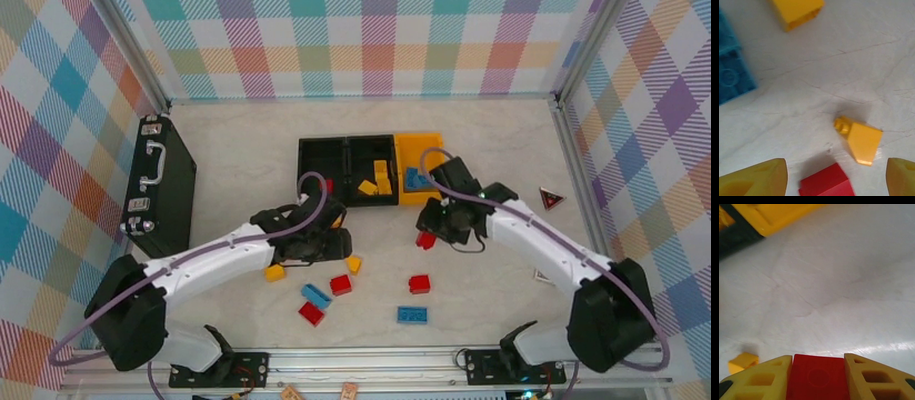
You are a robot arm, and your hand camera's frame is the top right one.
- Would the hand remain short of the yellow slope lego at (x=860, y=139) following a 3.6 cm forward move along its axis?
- yep
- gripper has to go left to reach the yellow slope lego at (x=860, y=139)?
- nope
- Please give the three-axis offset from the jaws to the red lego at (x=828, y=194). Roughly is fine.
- left: 1 cm, then down: 6 cm, then forward: 4 cm
